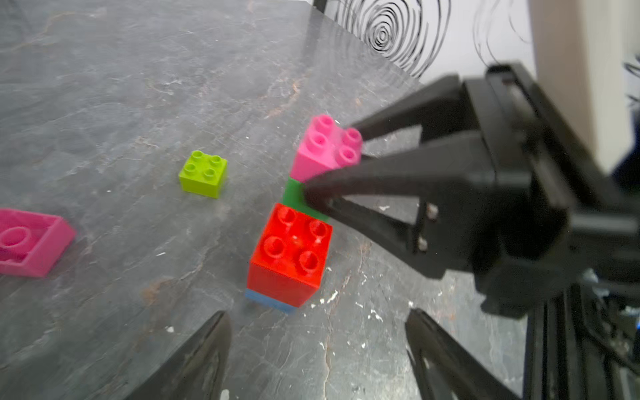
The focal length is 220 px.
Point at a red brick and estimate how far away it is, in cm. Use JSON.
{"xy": [291, 249], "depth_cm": 10.2}
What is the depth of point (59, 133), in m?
0.201
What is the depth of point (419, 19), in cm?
54.6
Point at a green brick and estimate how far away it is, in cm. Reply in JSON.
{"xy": [293, 195], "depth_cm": 12.9}
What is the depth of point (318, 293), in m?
0.192
